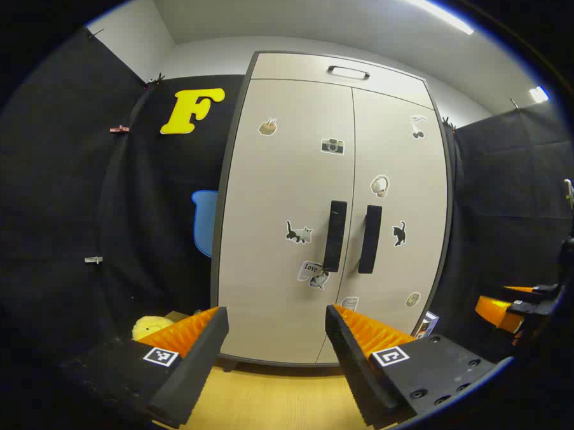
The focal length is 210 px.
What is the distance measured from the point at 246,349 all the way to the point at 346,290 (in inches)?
12.14

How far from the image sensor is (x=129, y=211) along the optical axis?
729 millimetres

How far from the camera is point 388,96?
39.1cm

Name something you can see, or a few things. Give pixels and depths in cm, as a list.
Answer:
- pale double-door shoe cabinet [282,173]: 39.0 cm

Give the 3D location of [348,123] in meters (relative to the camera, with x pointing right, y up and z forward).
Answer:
(0.137, 0.227, 0.393)

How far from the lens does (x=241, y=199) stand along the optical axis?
15.31 inches

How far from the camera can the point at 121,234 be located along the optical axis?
2.369ft

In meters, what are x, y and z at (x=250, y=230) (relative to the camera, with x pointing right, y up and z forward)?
(-0.072, -0.034, 0.391)

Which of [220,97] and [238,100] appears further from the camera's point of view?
[220,97]

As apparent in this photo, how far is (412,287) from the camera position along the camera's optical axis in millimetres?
383

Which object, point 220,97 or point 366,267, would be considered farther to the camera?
point 220,97

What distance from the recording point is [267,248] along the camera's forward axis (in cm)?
39.2

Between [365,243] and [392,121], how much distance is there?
32.9 cm

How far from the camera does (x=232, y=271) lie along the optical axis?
39.3 cm

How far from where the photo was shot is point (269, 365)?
416mm

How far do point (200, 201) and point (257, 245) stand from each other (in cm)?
47.9

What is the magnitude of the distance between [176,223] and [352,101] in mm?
787
